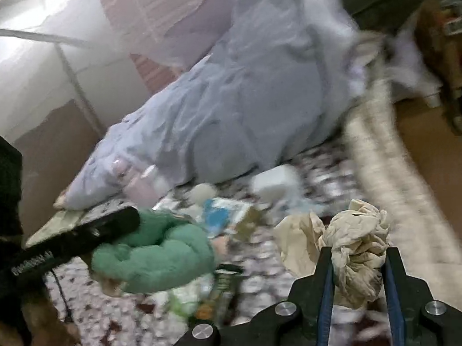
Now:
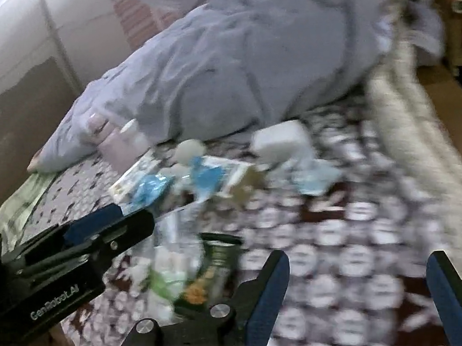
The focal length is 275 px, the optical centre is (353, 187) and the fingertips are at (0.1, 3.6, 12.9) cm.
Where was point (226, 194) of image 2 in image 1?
[232, 230]
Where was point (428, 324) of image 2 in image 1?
[380, 336]
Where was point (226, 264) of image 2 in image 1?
[229, 288]
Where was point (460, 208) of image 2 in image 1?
[412, 236]
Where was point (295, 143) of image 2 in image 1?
[285, 185]
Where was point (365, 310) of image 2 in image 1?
[334, 324]
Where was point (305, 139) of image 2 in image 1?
[295, 180]
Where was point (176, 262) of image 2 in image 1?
[190, 287]
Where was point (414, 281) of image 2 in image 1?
[374, 301]
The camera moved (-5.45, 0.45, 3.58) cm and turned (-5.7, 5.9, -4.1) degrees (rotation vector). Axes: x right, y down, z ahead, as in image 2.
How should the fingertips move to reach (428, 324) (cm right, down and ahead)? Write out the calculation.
Match in image 1: (380, 336)
Lens distortion: too large to triangulate
Estimated depth ≈ 15.4 cm
Right of the camera ≈ 4.8 cm
Down from the camera ≈ 8.7 cm
Offset = (right, down, depth) − fingertips = (4.8, 8.7, 15.4) − (0.1, 3.6, 12.9) = (4.7, 5.1, 2.5) cm
If I closed now, would that point be between the fingertips? no
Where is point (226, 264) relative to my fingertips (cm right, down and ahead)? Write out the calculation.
Match in image 1: (229, 288)
Lens distortion: too large to triangulate
Estimated depth ≈ 21.9 cm
Right of the camera ≈ -11.3 cm
Down from the camera ≈ 6.9 cm
Offset = (right, down, depth) − fingertips = (-11.3, 6.9, 21.9) − (0.1, 3.6, 12.9) = (-11.4, 3.3, 9.0) cm
If I closed now, would that point be between the fingertips? no
